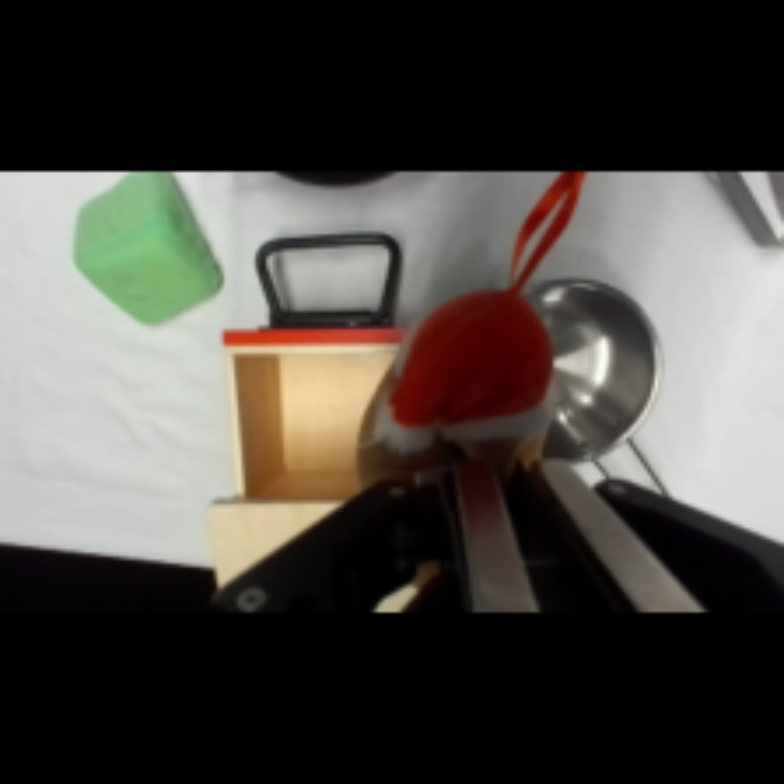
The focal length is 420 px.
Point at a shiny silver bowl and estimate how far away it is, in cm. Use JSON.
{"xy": [607, 351], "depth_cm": 31.8}
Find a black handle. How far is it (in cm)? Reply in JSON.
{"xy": [386, 316], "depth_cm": 29.9}
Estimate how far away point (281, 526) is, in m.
0.267
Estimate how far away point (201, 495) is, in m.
0.389
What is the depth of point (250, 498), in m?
0.280
